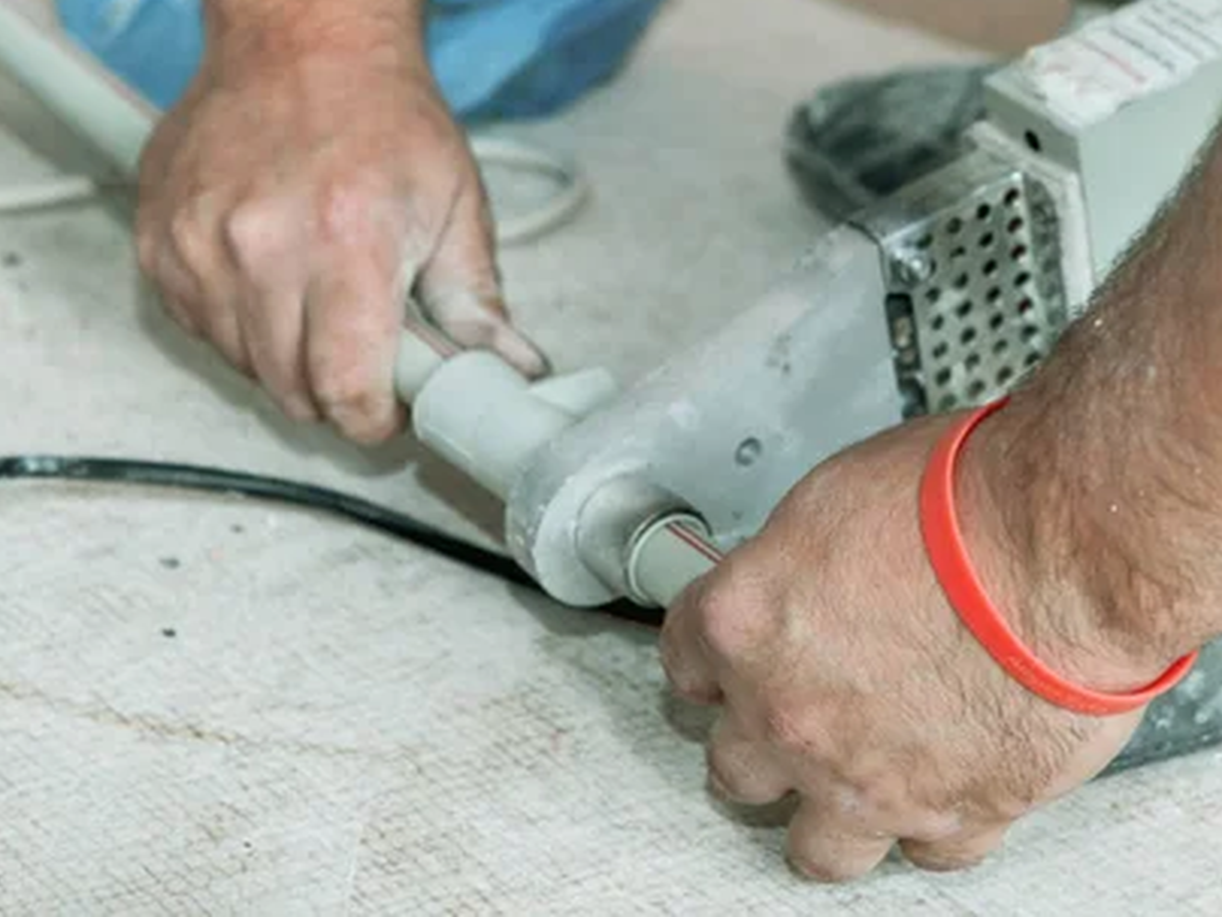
How long is the red bracelet at (987,612), as best you can tell? Roughly is fine. Answer in a sentence.
The maximum extent of the red bracelet at (987,612) is roughly 67 millimeters.
Guess how far the perforated metal plate at (969,279) is from the lens. Roughly is fine. Answer in a sentence.
The perforated metal plate at (969,279) appears at a camera distance of 953 millimeters.
Work out how far the red bracelet at (987,612) is from the perforated metal plate at (969,279). Roughly is fine. Answer in a sentence.
The distance from the red bracelet at (987,612) to the perforated metal plate at (969,279) is 166 millimeters.
